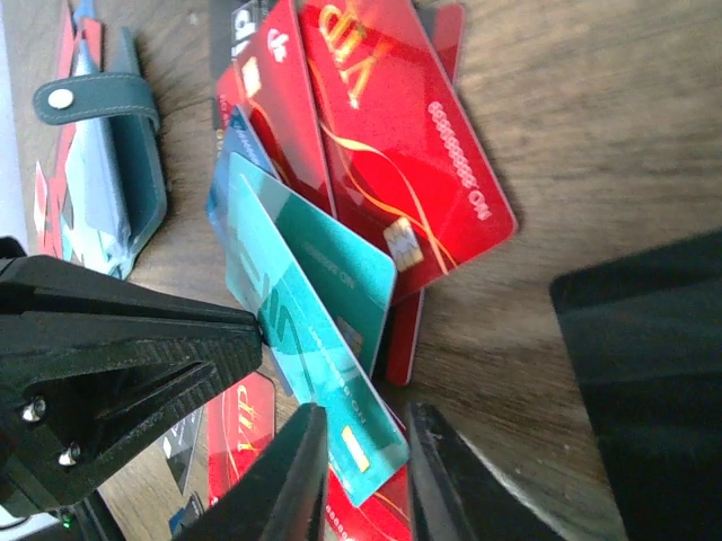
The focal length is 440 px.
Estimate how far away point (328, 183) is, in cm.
12.0
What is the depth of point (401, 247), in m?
0.103
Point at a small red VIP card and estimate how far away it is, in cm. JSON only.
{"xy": [266, 81], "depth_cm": 13.8}
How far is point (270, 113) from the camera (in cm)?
13.8
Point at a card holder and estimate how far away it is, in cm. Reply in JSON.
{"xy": [111, 102], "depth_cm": 18.9}
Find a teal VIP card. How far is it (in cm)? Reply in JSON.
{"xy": [266, 278], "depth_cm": 13.7}
